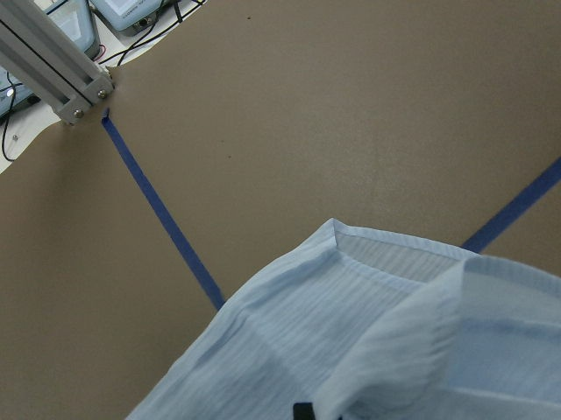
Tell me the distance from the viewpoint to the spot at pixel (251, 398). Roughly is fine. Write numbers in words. twenty-four centimetres
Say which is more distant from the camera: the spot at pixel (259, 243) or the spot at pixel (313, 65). the spot at pixel (313, 65)
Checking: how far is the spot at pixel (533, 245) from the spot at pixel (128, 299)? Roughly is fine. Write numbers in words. twenty-eight centimetres
